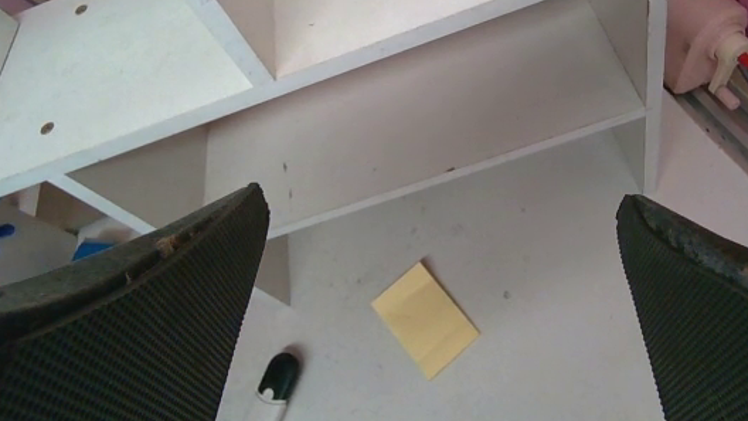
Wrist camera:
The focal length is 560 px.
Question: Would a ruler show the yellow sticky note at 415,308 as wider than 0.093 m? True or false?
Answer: false

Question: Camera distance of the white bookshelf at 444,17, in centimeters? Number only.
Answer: 25.7

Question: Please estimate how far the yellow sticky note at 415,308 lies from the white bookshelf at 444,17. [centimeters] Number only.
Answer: 26.7

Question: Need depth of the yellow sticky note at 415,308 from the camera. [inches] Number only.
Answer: 17.4

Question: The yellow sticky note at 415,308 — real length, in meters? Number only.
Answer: 0.076

